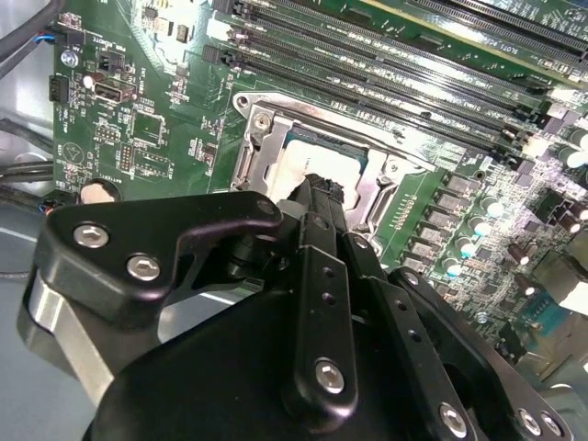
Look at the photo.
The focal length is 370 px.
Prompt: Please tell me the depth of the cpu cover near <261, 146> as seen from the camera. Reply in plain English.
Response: 183 mm or so.

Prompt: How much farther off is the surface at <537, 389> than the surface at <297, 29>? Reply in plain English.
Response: Estimated 47 mm.

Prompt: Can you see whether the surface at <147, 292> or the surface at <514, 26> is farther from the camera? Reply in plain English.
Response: The more distant is the surface at <514, 26>.

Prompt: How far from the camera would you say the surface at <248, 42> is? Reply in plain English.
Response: I'd estimate 164 mm.

